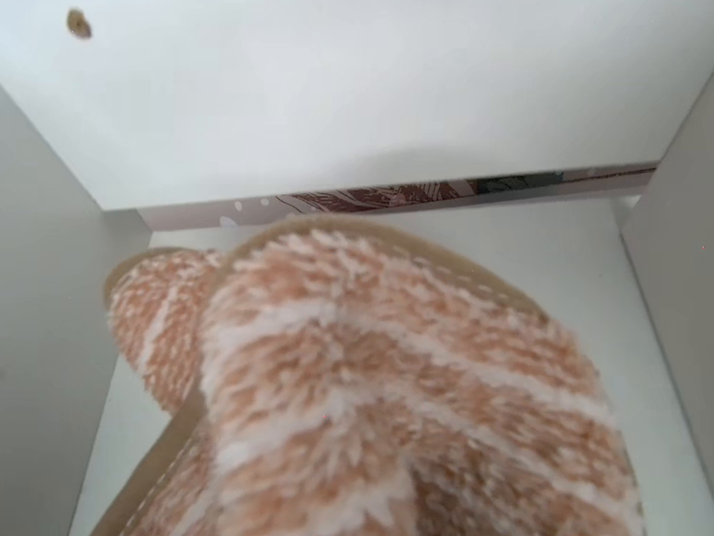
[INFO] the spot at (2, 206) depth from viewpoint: 12cm
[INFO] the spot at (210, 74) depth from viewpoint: 12cm
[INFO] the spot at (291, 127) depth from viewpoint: 13cm
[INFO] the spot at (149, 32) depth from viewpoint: 11cm
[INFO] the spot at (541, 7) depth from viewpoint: 11cm
